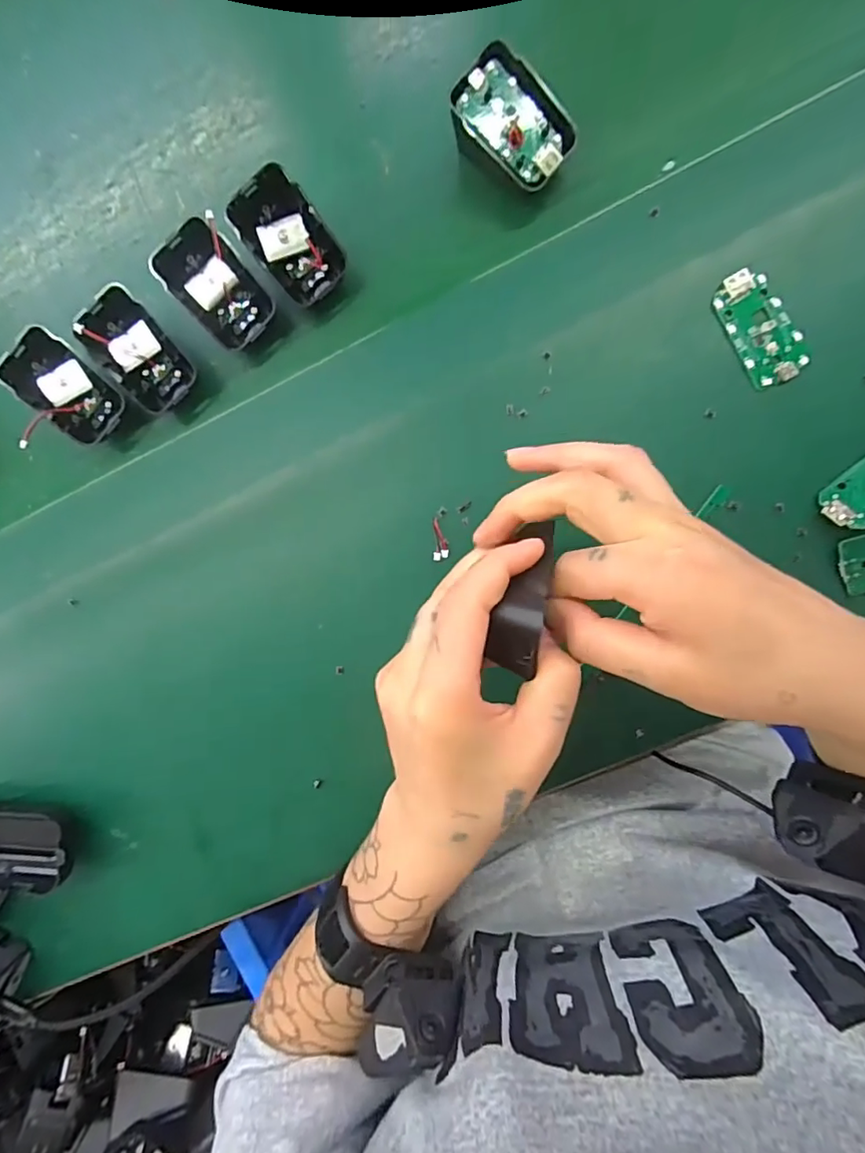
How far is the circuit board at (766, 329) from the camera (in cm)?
29.8
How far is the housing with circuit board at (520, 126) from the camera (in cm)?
30.7
